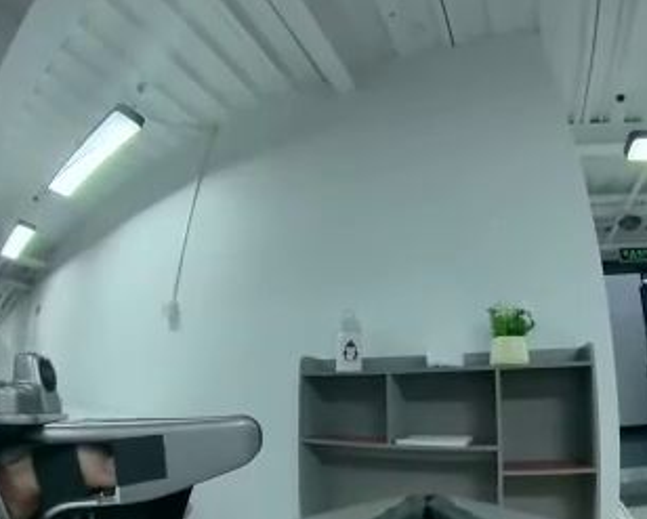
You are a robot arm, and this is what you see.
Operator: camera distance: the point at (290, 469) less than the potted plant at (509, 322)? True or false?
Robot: False
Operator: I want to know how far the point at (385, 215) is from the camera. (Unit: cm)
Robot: 123.0 cm, roughly.
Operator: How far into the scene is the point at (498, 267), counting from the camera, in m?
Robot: 0.912 m, roughly.
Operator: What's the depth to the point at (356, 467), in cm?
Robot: It's 90.2 cm away.
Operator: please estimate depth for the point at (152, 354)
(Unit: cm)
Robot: I'd estimate 175.0 cm.
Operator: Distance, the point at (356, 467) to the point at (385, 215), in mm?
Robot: That's roughly 926 mm.
